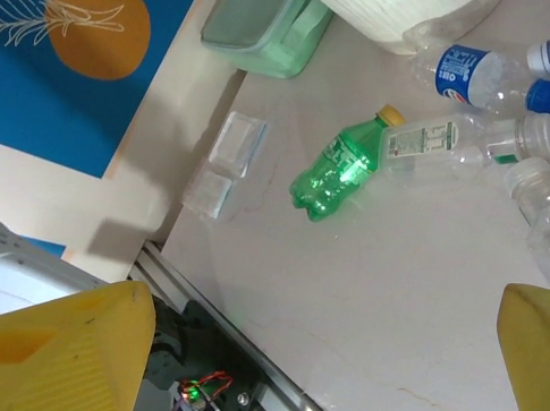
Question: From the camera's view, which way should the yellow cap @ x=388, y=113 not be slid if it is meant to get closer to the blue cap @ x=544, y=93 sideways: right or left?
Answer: left

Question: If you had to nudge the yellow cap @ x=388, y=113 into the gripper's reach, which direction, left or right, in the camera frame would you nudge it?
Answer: left

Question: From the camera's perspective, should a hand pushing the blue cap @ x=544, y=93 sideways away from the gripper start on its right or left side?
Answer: left

